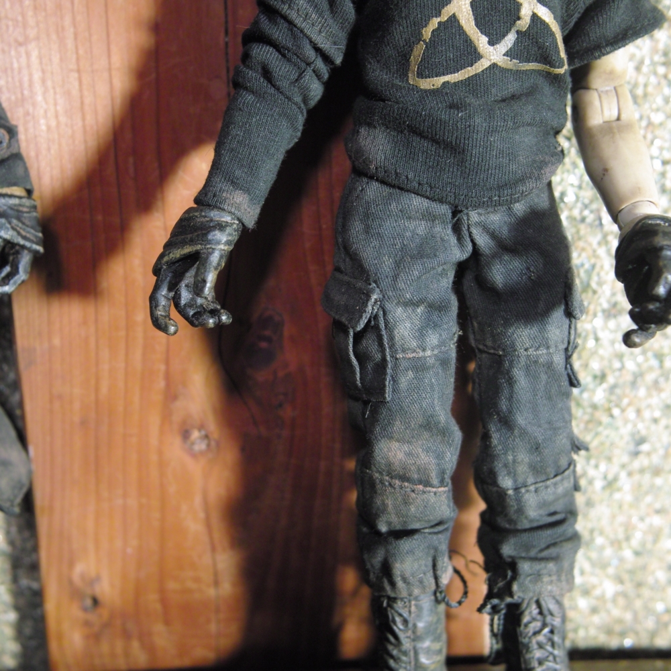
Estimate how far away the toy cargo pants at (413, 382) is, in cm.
24.0
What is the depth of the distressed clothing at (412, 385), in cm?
24.0
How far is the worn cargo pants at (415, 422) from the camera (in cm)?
24.0
